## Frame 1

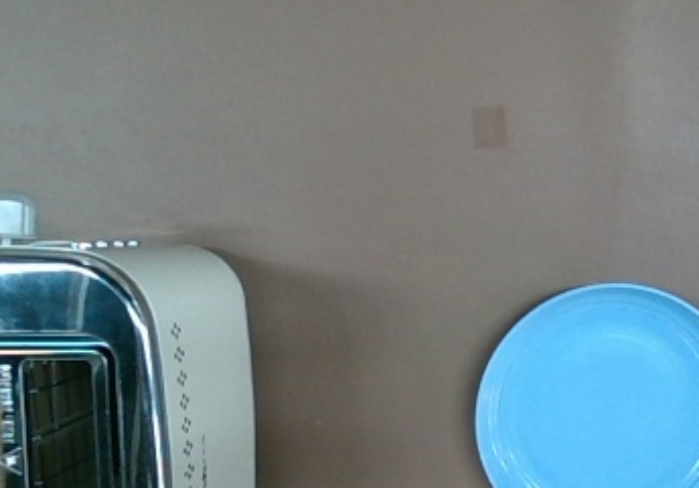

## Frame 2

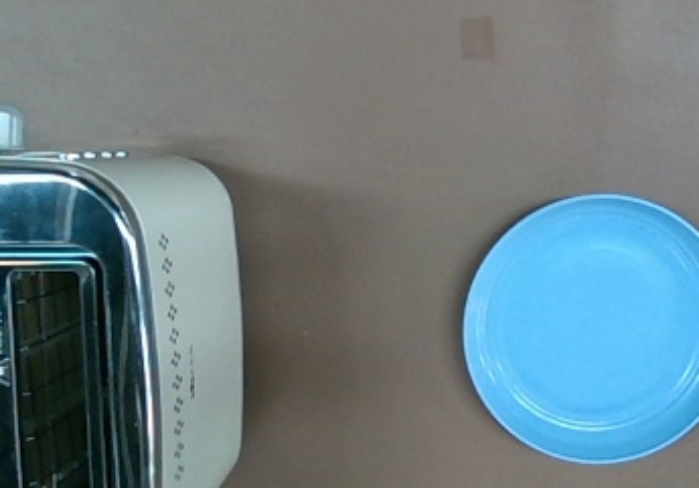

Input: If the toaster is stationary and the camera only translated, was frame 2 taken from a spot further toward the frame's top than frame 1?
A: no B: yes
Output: A
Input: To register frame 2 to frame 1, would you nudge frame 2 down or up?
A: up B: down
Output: B
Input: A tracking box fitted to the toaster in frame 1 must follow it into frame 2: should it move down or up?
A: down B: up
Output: B
